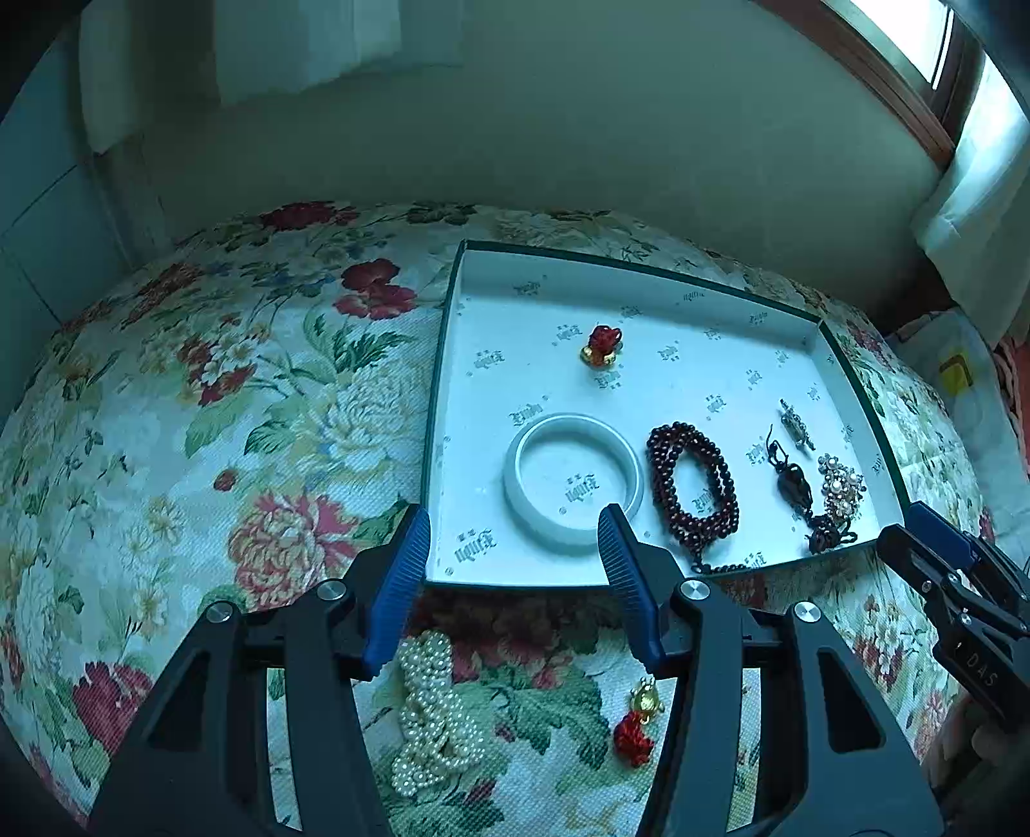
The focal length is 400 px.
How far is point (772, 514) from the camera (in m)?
0.197
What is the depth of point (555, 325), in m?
0.256
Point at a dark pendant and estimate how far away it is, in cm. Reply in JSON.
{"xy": [795, 486], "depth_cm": 19.9}
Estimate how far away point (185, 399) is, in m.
0.183
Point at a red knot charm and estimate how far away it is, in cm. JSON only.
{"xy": [602, 346], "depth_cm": 23.3}
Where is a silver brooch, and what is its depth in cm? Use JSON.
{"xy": [797, 425], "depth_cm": 23.1}
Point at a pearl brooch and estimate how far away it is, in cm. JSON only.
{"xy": [840, 483], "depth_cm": 20.8}
